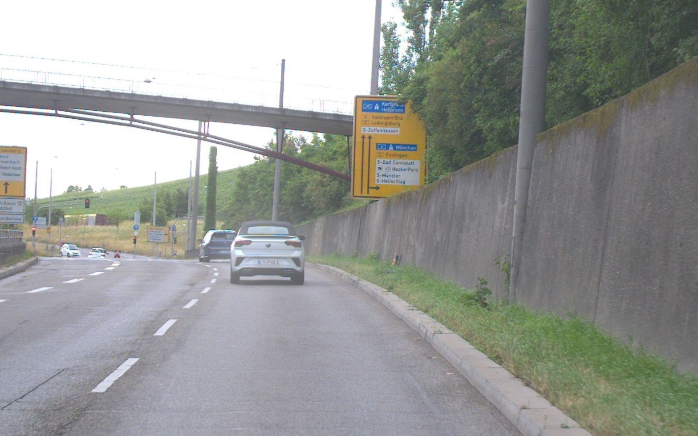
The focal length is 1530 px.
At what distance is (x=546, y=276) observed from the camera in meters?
20.1

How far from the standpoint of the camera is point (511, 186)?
81.3 feet

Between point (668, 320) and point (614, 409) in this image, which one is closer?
point (614, 409)

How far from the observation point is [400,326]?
21.1 meters

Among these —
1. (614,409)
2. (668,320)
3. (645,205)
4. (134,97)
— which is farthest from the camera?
(134,97)

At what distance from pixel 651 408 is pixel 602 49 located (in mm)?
14904

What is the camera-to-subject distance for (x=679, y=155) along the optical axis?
44.8 ft

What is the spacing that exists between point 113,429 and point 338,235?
57.4m

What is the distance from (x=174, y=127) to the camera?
71.7 meters

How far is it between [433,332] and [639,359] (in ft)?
23.3

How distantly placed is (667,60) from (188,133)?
171 ft

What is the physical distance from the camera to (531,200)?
71.2 feet

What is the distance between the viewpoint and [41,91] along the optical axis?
67878mm

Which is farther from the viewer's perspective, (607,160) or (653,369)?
(607,160)

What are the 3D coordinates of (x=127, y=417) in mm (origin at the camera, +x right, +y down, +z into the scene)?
(-1661, 1490, 11413)

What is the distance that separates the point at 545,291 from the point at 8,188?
43034mm

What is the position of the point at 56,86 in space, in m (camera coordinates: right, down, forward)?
(-12.99, -5.78, 67.64)

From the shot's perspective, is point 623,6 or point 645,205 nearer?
point 645,205

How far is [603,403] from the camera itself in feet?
34.5

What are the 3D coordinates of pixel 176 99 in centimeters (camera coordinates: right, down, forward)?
(-776, -529, 6852)

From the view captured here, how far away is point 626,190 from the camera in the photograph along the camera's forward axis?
622 inches

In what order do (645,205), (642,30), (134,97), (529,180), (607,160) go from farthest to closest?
(134,97) > (529,180) > (642,30) > (607,160) > (645,205)

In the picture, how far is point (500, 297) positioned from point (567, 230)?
159 inches
